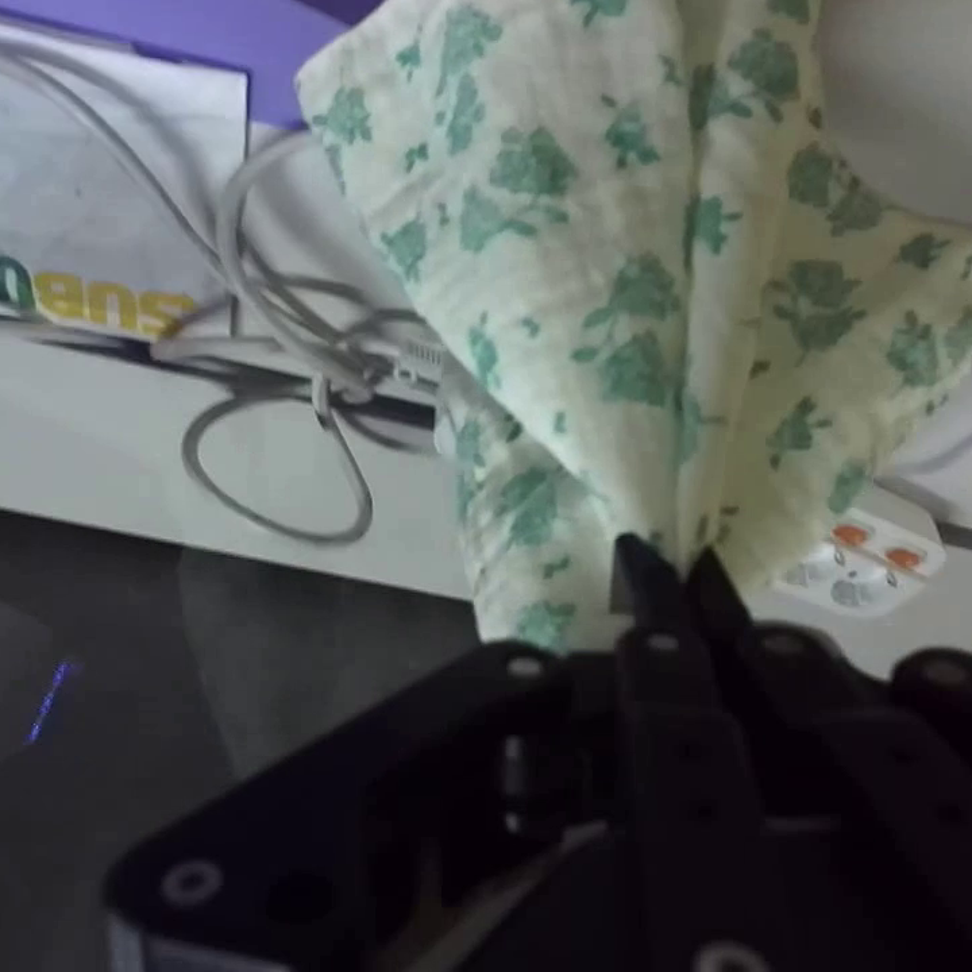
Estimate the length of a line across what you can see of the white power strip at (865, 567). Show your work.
Real size: about 8.4 cm
Endpoints: (825, 608), (923, 510)
Apparent size = sqrt((923 - 825)^2 + (608 - 510)^2) = 139 px
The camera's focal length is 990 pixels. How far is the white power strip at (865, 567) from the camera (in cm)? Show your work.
Depth = focal length * real size / apparent size = 990 * 8.4 / 139 = 59.8 cm
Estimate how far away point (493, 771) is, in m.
0.118
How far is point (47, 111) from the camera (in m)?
0.424
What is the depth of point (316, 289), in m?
0.499
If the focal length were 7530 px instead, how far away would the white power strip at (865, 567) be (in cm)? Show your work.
Depth = focal length * real size / apparent size = 7530 * 8.4 / 139 = 455.1 cm
